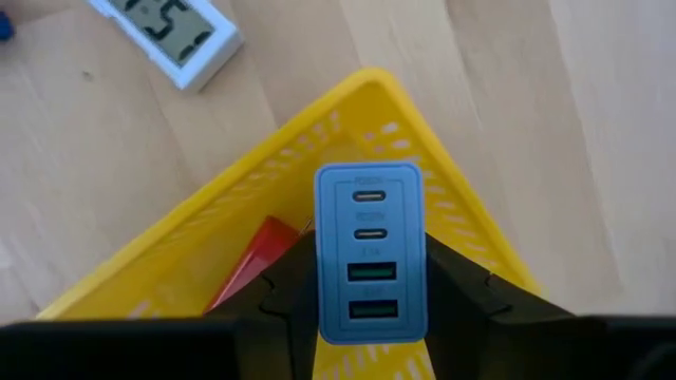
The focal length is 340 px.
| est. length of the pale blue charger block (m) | 0.045 |
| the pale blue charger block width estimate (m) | 0.028 |
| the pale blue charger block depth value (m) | 0.086 |
